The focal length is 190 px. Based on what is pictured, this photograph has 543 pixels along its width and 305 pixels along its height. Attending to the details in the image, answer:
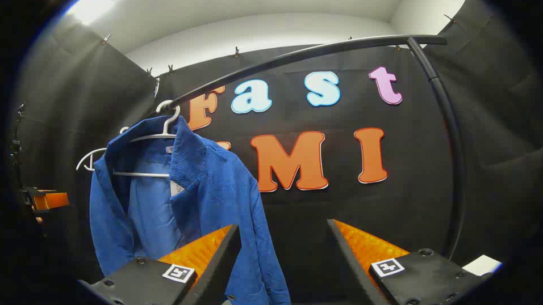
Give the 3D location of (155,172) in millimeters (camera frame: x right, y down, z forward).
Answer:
(-270, 55, 363)

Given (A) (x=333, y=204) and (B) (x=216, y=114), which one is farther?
(B) (x=216, y=114)

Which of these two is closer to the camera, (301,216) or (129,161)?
(129,161)

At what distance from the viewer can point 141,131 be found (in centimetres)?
34.2

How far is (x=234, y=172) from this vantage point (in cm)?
39.8

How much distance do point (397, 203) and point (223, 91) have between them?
1223 mm

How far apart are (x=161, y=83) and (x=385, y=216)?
1.737 meters

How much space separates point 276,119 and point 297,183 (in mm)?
383

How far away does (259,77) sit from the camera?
3.271 ft

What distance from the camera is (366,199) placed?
811mm

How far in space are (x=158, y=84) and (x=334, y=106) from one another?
48.36 inches

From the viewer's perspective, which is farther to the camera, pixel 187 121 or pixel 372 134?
pixel 187 121

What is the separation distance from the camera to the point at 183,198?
33.3 centimetres

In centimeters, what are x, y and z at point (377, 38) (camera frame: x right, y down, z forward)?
(17.6, -21.6, 20.8)

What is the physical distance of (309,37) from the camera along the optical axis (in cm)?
145.6

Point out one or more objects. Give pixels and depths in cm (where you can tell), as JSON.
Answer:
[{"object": "jacket", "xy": [208, 199], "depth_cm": 37.2}, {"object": "rail", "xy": [310, 55], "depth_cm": 25.6}, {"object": "post", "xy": [455, 165]}]

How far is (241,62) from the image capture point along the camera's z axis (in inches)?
39.99

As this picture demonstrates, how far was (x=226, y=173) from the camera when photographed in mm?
390
